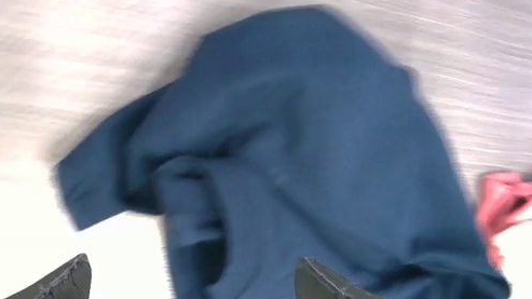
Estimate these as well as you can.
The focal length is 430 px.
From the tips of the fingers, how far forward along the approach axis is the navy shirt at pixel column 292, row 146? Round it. Approximately 0.14 m.
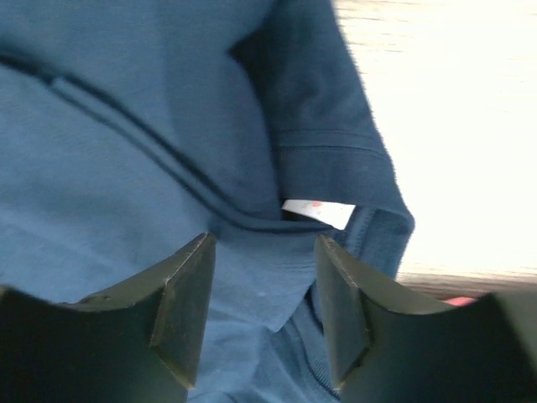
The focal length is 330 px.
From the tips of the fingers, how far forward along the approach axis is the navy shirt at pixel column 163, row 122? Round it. Approximately 0.04 m.
